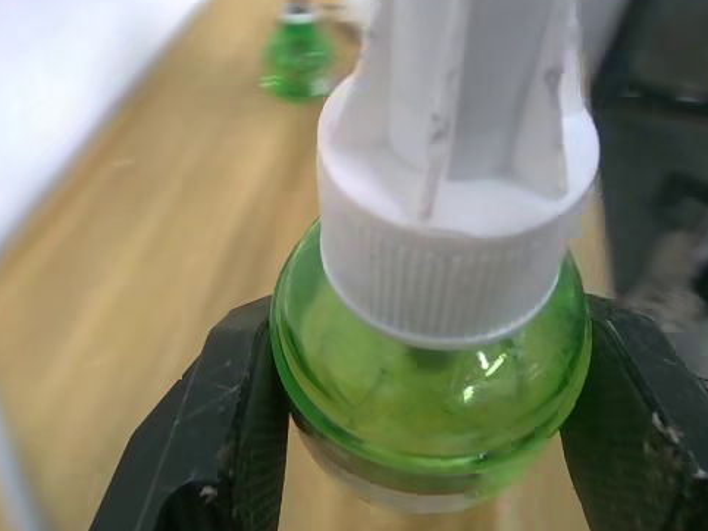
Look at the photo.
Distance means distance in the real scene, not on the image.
What's the straight distance from the spot at column 172, row 315 over to the spot at column 626, row 469? Roughly is fine. Answer in a sentence.
As the crow flies, the spot at column 172, row 315 to the spot at column 626, row 469 is 9 inches.
So how far away from us is the spot at column 229, row 199 in this picture? Roughly is fine. Answer in a sentence.
The camera is separated from the spot at column 229, row 199 by 12 inches.
Can you tell how far the spot at column 626, row 469 is from the camera? Roughly is fine. Answer in a sentence.
The spot at column 626, row 469 appears at a camera distance of 3 inches.
What distance is the spot at column 172, row 315 from the camera at? Roughly is fine. Answer in a sentence.
The distance from the camera to the spot at column 172, row 315 is 10 inches.
Which one is less deep in the scene, the spot at column 60, row 272 or the spot at column 469, row 384? Answer in a sentence.
Between the spot at column 60, row 272 and the spot at column 469, row 384, the one that comes first in depth is the spot at column 469, row 384.
If I'm looking through this camera, how far away is the spot at column 55, row 344? Roughly is fine. Answer in a sentence.
The distance between the lens and the spot at column 55, row 344 is 10 inches.
Taking depth into account, what's the distance between the spot at column 416, row 387 and the spot at column 60, row 272? Roughly is fine. Answer in a sentence.
Measured point to point, the spot at column 416, row 387 and the spot at column 60, row 272 are 10 inches apart.
